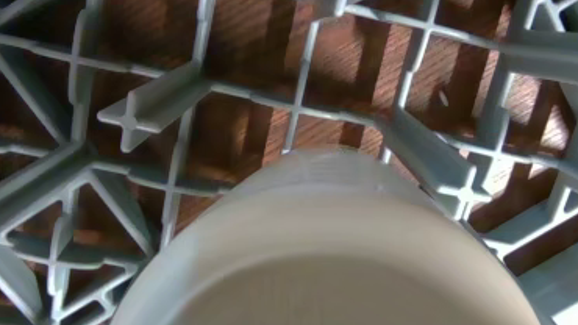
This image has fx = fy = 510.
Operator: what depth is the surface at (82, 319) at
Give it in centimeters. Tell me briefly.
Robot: The range from the camera to the surface at (82, 319) is 21.4 centimeters.
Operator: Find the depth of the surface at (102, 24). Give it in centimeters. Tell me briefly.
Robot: Relative to the camera, the surface at (102, 24) sits at a depth of 19.2 centimeters.
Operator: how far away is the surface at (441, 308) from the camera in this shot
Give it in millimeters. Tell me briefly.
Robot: The range from the camera to the surface at (441, 308) is 63 millimeters.
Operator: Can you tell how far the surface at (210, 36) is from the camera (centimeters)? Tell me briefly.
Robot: From the viewpoint of this photo, the surface at (210, 36) is 19.4 centimeters away.
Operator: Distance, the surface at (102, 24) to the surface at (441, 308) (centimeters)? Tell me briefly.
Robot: Straight-line distance, the surface at (102, 24) to the surface at (441, 308): 17.2 centimeters.
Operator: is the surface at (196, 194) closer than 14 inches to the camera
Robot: yes
